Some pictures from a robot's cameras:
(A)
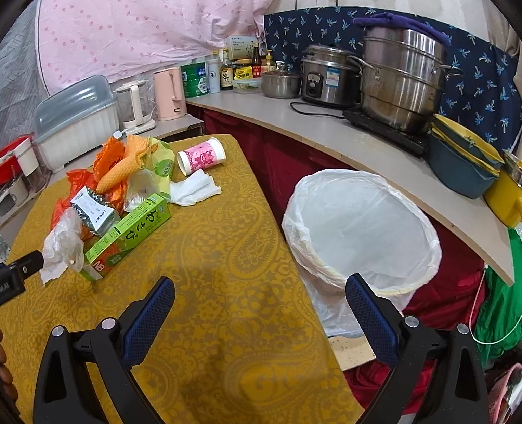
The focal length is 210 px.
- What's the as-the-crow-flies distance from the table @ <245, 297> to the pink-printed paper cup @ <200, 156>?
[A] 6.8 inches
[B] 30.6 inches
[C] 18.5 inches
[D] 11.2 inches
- [D] 11.2 inches
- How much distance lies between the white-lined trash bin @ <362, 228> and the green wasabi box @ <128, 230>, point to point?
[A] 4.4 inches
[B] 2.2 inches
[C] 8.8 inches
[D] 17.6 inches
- [D] 17.6 inches
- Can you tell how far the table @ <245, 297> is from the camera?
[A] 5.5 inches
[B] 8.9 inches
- [B] 8.9 inches
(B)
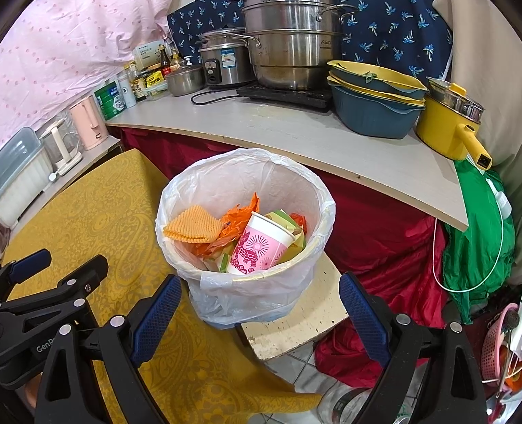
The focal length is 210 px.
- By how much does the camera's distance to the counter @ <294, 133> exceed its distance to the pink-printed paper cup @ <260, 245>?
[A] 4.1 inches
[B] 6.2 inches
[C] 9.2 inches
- [B] 6.2 inches
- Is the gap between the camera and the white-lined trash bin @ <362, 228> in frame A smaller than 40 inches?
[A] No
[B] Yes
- [B] Yes
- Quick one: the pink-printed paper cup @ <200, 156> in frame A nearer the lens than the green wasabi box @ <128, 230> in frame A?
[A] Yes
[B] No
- [B] No
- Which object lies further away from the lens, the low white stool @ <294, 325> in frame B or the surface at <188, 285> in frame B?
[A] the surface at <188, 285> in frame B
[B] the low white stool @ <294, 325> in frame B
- [B] the low white stool @ <294, 325> in frame B
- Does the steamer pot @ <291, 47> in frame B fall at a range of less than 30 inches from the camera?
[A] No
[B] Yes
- [B] Yes
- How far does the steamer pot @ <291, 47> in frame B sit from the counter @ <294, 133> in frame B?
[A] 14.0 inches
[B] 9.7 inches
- [B] 9.7 inches
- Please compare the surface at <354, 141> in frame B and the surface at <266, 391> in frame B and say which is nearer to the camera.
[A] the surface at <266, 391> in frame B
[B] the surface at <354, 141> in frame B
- [A] the surface at <266, 391> in frame B
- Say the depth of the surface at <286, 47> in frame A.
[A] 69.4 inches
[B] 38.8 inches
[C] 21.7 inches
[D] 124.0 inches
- [B] 38.8 inches
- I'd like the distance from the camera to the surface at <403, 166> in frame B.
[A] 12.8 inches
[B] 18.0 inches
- [A] 12.8 inches
